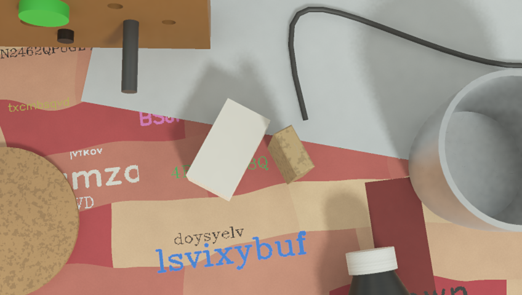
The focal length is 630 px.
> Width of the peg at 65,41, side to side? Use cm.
1cm
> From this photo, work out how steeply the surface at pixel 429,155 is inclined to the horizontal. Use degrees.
89°
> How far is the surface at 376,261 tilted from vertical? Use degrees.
88°
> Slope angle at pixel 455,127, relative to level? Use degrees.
0°
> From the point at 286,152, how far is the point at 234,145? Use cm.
4cm
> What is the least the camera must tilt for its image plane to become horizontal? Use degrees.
9°
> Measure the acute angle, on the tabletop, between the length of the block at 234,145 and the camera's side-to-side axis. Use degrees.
63°
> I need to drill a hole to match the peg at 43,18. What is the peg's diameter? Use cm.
3cm
